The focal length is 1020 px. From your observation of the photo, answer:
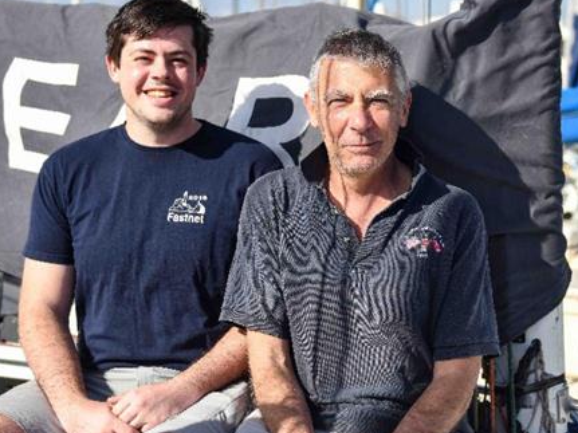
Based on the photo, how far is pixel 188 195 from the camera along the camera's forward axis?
2.67 m

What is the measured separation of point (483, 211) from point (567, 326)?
473cm

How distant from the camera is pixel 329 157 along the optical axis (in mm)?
2494

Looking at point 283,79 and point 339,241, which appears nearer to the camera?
point 339,241

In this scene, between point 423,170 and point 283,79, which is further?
point 283,79

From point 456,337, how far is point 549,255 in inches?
21.2

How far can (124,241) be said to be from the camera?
265 cm

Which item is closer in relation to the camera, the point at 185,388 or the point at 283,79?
the point at 185,388

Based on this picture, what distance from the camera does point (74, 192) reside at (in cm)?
273

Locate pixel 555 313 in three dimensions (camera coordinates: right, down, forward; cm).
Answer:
(73, 26, 279)

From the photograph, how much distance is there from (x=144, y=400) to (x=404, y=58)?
121 centimetres

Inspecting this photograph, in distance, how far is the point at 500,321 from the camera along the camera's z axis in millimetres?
2700

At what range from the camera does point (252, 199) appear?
8.27 ft

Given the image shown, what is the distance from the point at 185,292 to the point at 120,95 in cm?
98

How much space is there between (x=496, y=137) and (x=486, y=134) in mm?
30

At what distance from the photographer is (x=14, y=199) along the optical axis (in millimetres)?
3444

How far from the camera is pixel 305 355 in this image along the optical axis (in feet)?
7.87

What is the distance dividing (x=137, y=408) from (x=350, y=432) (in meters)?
0.50

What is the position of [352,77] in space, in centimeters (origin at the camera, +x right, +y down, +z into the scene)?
(15, -33, 240)

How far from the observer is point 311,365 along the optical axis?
239cm

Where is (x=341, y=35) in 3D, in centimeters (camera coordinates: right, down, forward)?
(13, -43, 246)
